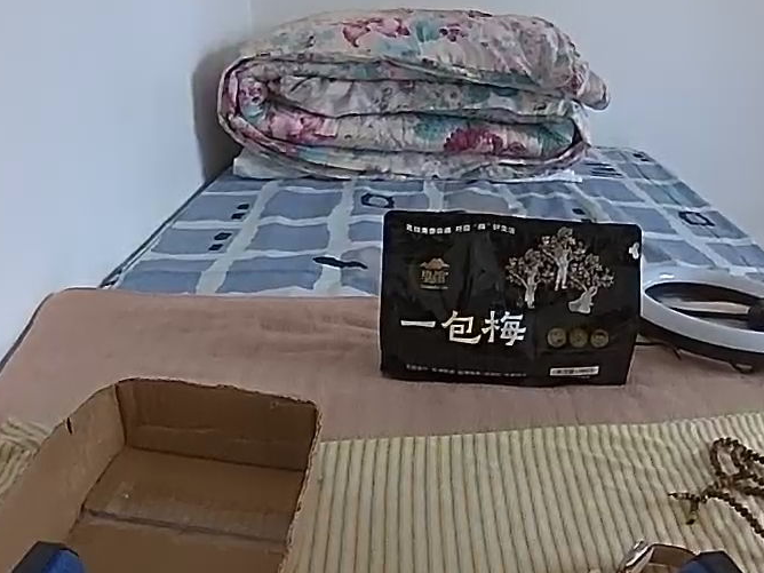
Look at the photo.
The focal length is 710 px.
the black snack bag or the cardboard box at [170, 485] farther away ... black snack bag
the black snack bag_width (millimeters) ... 146
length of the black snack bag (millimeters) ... 235
